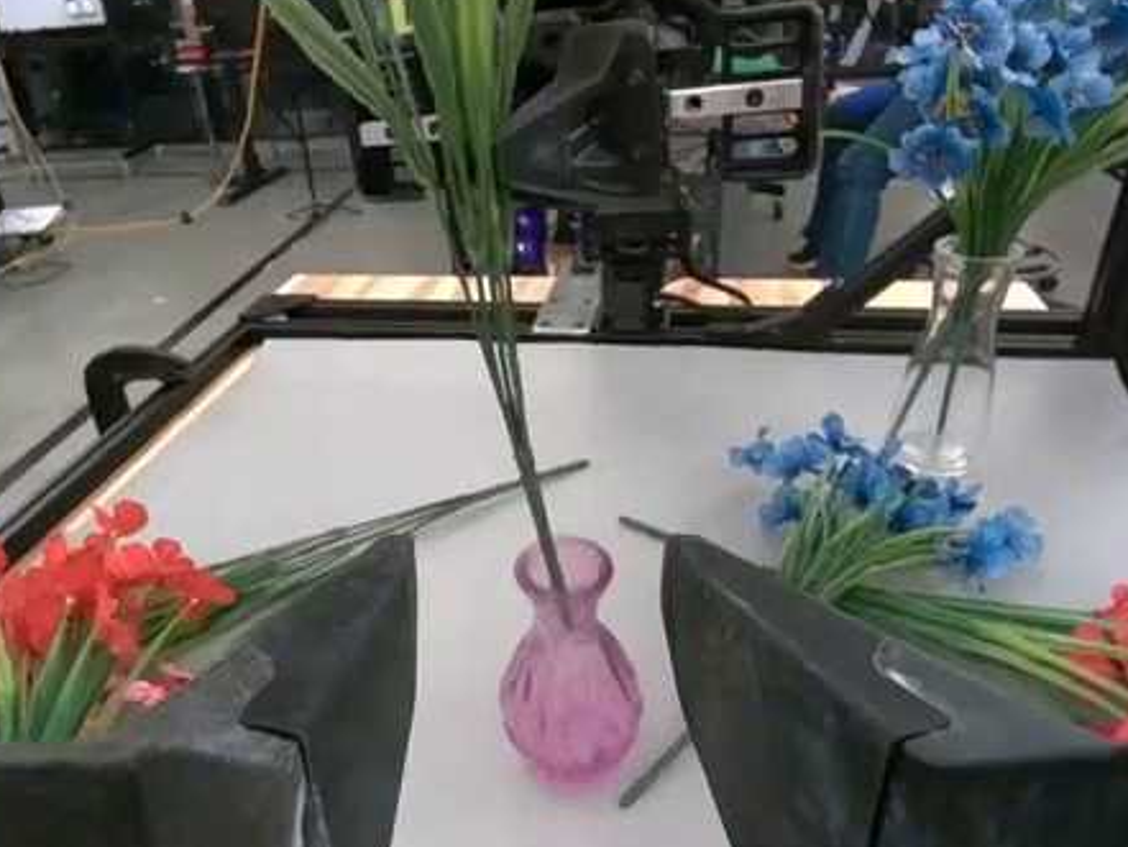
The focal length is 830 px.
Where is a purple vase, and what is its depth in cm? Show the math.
Location: (571, 697)
Opposite edges: (512, 660), (630, 660)
Apparent size = 630 - 512 = 118 px
Physical size ≈ 4.9 cm
Depth = focal length · physical size / apparent size = 830 · 4.9 / 118 = 34.5 cm
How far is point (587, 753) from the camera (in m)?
0.340
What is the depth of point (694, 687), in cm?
9.4
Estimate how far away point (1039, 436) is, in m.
0.562
